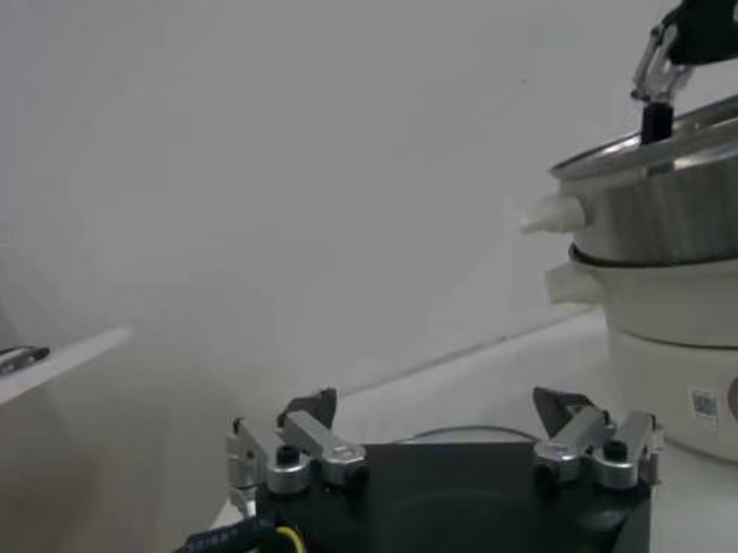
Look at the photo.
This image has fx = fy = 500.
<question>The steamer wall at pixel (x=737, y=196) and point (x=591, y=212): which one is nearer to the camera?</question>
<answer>the steamer wall at pixel (x=737, y=196)</answer>
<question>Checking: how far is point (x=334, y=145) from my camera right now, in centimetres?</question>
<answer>approx. 66.2 centimetres</answer>
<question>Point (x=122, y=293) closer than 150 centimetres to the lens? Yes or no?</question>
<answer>yes</answer>
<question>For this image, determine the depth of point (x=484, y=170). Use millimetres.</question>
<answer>approx. 649 millimetres</answer>
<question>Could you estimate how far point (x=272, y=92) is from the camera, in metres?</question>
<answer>approx. 0.658 metres</answer>
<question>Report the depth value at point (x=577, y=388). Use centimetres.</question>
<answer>approx. 48.2 centimetres</answer>
